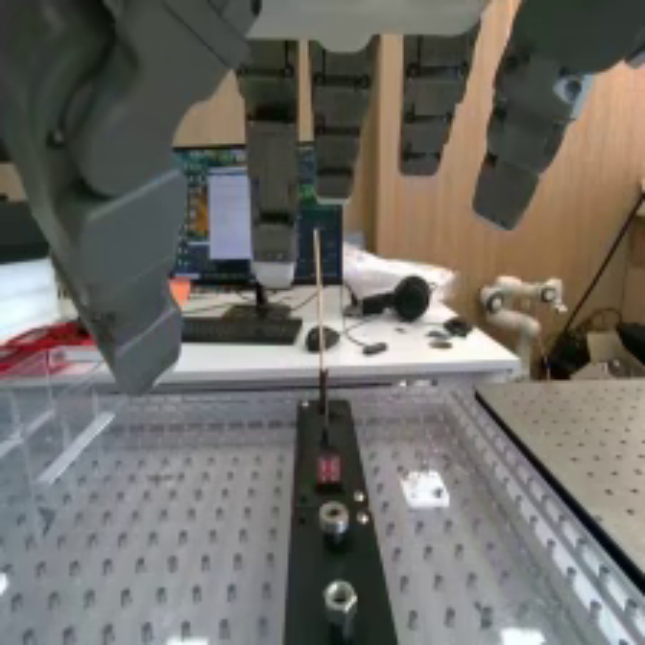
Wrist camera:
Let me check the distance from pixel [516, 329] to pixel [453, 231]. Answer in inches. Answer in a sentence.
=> The real-world distance between pixel [516, 329] and pixel [453, 231] is approximately 25.7in.
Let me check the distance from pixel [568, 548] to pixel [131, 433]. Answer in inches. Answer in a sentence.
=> The real-world distance between pixel [568, 548] and pixel [131, 433] is approximately 18.1in.
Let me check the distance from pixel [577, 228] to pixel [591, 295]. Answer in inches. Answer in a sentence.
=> The real-world distance between pixel [577, 228] and pixel [591, 295] is approximately 16.0in.
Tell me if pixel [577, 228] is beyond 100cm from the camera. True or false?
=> True
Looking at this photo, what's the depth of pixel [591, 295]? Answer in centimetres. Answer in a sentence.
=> From where the picture was taken, pixel [591, 295] is about 296.1cm away.
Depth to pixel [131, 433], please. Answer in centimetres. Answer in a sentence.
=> The distance between the lens and pixel [131, 433] is 47.5cm.
